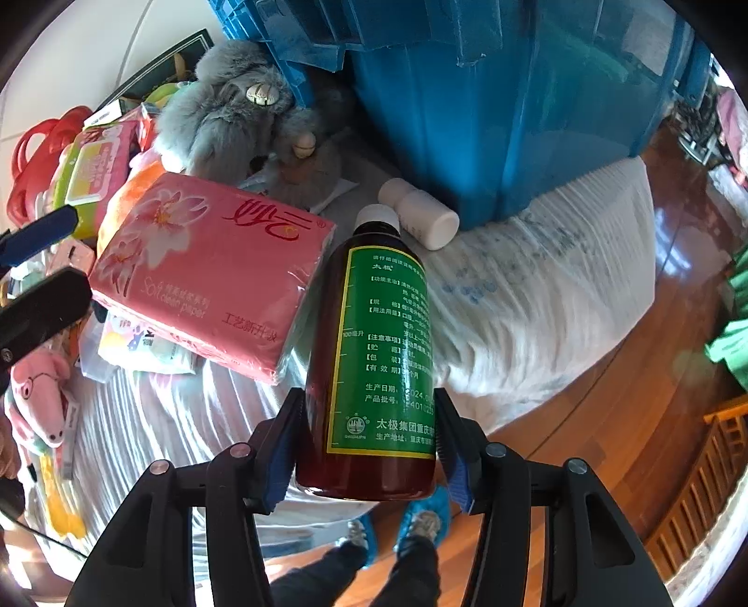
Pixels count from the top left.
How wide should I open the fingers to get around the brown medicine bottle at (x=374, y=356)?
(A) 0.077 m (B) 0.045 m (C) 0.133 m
B
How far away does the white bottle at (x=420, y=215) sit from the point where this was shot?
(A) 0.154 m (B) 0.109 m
A
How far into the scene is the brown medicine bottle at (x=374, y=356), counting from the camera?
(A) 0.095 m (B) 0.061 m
A
